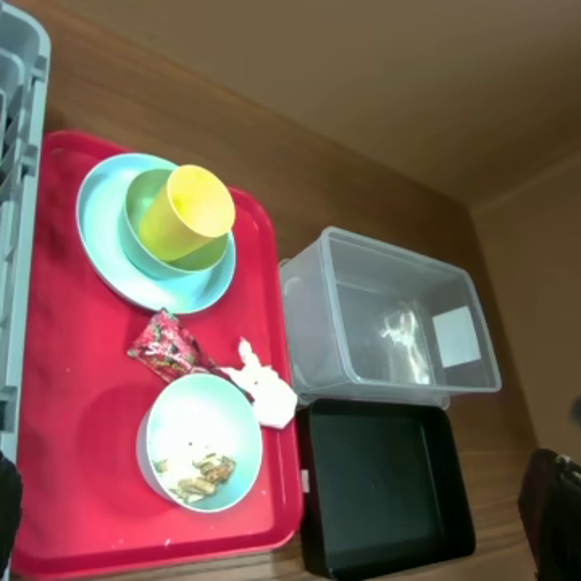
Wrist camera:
**Question:** To drag the yellow cup toward the middle of the image, which side of it do you hold, right or left?
**Answer:** right

**Question:** Which direction, left or right, do you sweep the yellow cup to get it closer to the gripper, as the camera sees it?
**Answer:** right

